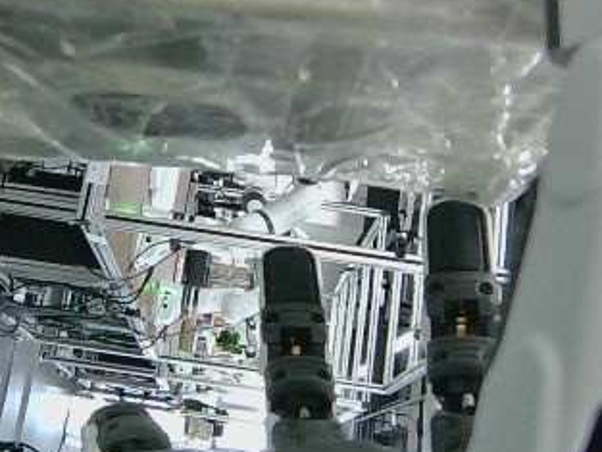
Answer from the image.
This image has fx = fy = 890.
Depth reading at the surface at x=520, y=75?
14.6 cm

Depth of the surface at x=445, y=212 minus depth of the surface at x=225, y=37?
9.8 cm

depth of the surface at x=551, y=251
10.3 cm

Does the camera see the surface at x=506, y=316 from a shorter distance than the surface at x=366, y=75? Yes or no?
Yes

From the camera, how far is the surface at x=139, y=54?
14.4 cm

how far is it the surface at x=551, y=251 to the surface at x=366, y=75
5.5 cm

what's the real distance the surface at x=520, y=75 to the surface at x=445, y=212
9.2 cm

